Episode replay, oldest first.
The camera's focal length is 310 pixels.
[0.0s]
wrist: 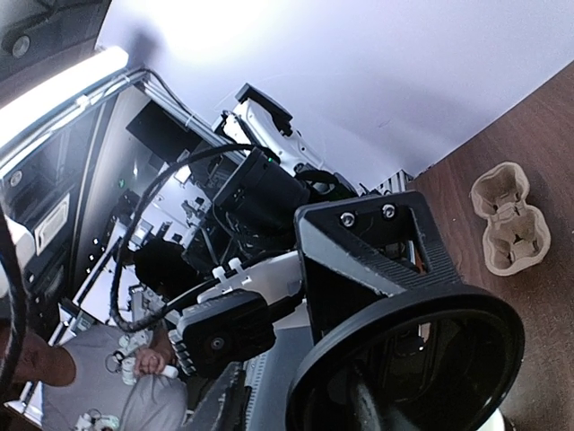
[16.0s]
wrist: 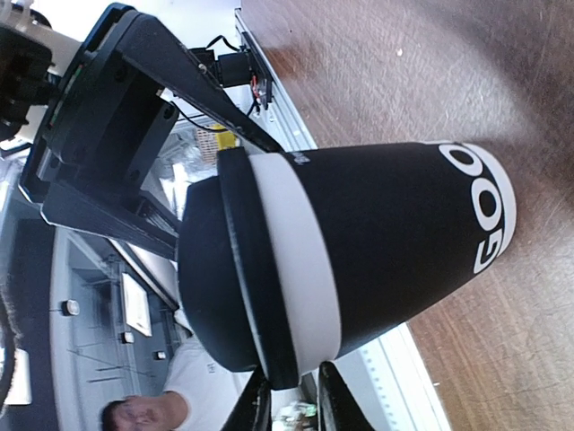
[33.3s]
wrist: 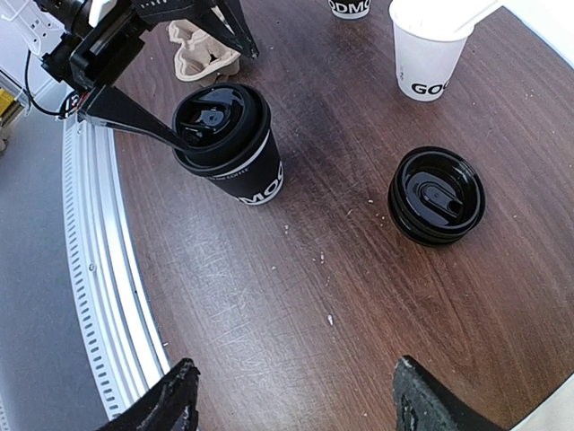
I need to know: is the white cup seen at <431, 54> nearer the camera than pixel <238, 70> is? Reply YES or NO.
YES
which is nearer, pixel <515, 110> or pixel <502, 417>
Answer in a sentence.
Of pixel <515, 110> and pixel <502, 417>, the lower depth value goes to pixel <502, 417>.
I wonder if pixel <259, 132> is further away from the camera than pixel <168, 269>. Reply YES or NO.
NO
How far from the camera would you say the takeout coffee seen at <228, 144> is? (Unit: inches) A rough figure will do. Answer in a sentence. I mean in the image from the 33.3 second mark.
From the lens, the takeout coffee seen at <228, 144> is about 9 inches away.
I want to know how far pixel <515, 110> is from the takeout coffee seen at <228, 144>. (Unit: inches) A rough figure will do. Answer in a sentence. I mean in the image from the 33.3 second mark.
distance from pixel <515, 110> to the takeout coffee seen at <228, 144> is roughly 14 inches
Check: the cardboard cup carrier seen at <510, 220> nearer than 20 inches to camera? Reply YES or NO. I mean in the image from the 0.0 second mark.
YES
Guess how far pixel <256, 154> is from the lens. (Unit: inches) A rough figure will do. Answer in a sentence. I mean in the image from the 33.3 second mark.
The camera is separated from pixel <256, 154> by 9 inches.
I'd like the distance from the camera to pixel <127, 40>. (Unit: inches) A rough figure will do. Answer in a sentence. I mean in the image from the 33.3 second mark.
Pixel <127, 40> appears at a camera distance of 6 inches.
